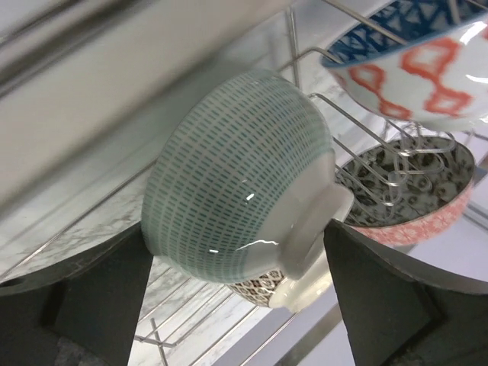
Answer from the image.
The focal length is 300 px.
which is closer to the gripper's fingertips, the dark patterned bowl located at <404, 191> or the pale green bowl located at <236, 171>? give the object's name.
The pale green bowl
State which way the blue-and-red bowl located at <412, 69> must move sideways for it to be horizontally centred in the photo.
Left
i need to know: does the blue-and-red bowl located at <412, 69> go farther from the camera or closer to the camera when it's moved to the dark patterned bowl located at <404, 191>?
Farther
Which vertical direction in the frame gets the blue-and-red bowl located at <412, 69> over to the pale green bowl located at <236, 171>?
Down
